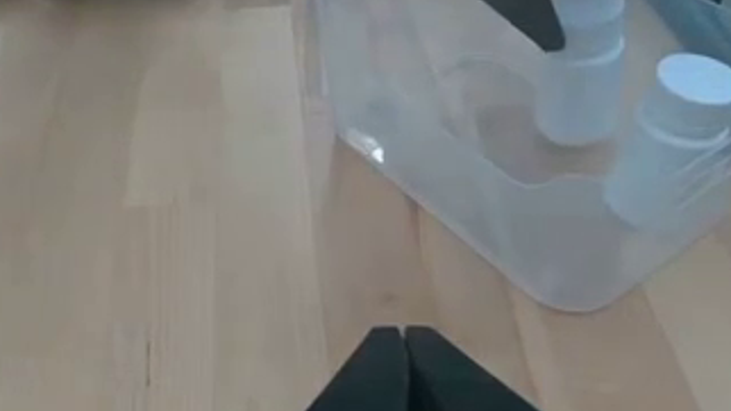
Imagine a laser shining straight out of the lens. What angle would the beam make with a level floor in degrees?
about 42 degrees
